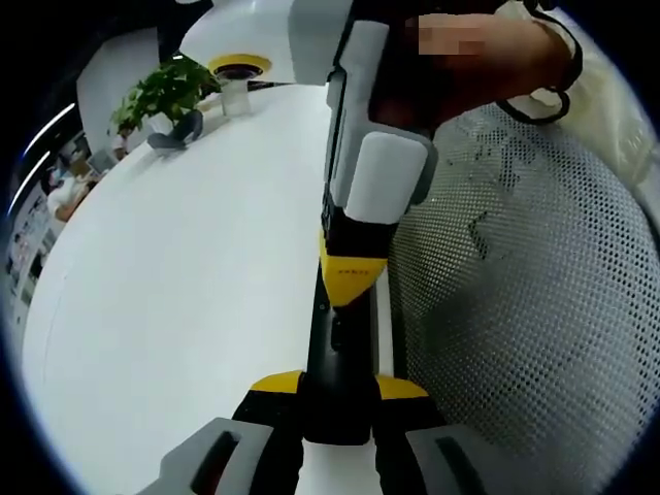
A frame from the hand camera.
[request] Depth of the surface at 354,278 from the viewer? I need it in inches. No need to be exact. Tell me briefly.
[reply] Maybe 4 inches.
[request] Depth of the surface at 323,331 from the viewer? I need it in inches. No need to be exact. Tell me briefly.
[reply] Maybe 5 inches.
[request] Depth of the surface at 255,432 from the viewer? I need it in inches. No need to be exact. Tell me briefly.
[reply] Maybe 2 inches.
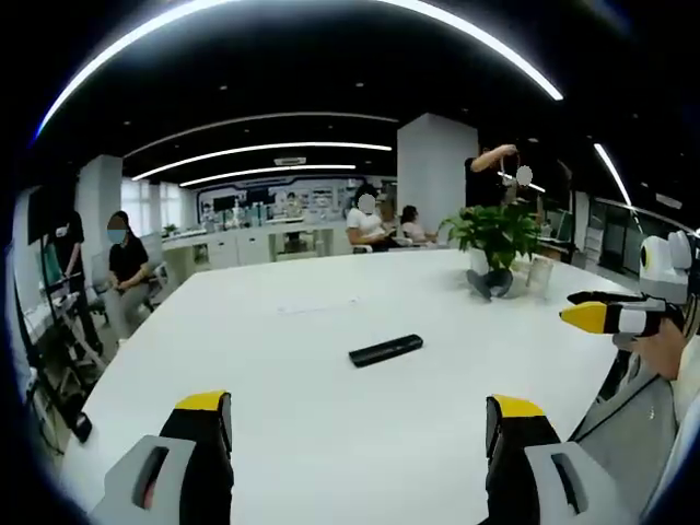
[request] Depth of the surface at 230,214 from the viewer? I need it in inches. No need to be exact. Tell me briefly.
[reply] Maybe 147 inches.
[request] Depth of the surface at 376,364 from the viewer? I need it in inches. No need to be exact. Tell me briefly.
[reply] Maybe 15 inches.
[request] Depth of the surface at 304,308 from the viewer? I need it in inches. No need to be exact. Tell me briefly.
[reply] Maybe 24 inches.
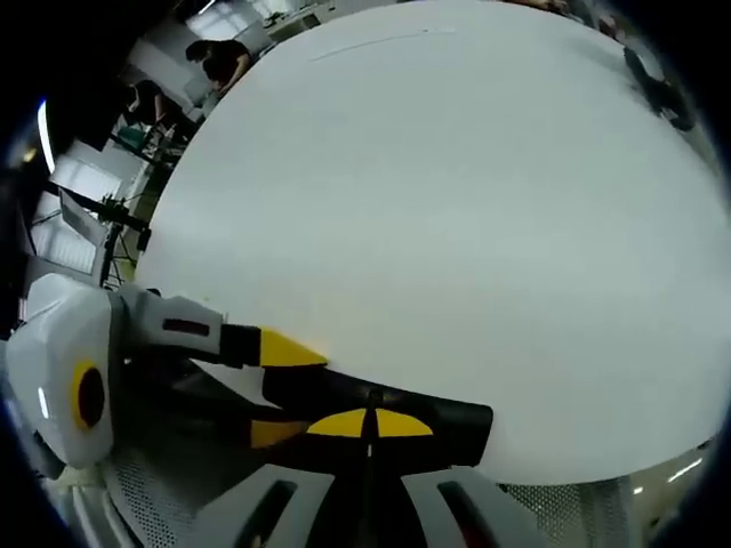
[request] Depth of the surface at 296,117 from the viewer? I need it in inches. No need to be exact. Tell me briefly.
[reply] Maybe 10 inches.
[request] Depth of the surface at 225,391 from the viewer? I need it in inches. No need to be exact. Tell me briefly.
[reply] Maybe 7 inches.
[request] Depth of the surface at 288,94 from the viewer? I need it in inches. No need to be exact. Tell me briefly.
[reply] Maybe 11 inches.
